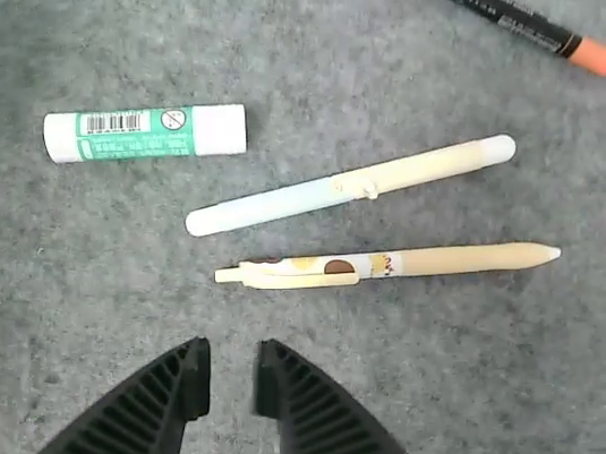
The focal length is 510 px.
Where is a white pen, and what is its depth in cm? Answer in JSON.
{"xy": [370, 181], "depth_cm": 21.5}
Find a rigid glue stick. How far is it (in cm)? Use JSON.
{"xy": [199, 130], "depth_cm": 21.4}
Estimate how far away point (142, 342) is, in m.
0.224
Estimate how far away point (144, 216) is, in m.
0.227
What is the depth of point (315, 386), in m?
0.114
